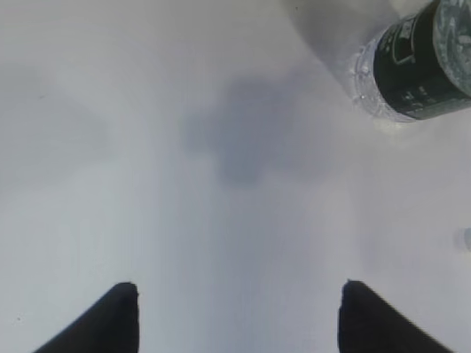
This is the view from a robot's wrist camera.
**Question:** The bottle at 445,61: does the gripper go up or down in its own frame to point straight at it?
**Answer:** Up.

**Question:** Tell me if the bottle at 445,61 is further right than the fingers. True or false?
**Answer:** true

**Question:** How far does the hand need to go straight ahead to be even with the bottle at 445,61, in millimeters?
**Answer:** 108 mm.

